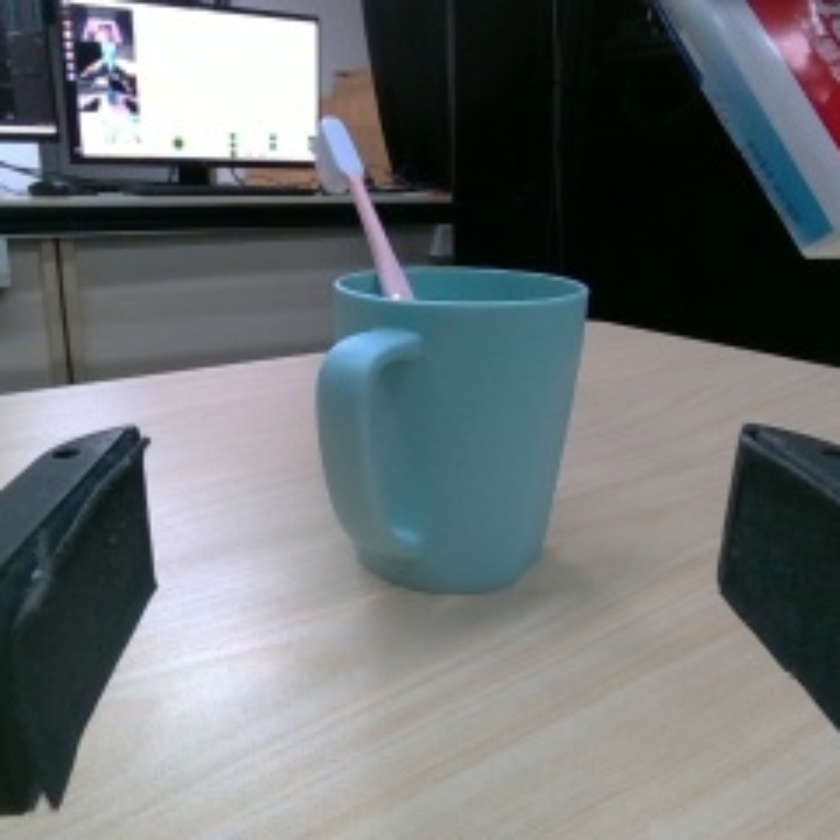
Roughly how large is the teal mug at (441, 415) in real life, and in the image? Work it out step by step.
Physical size ≈ 12.5 cm
Edge pixels: (413, 585), (466, 267)
Apparent size = √((466 - 413)² + (585 - 267)²) = 322 px
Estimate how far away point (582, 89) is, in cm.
151.1
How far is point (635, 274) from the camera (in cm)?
153.8
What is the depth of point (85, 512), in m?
0.080
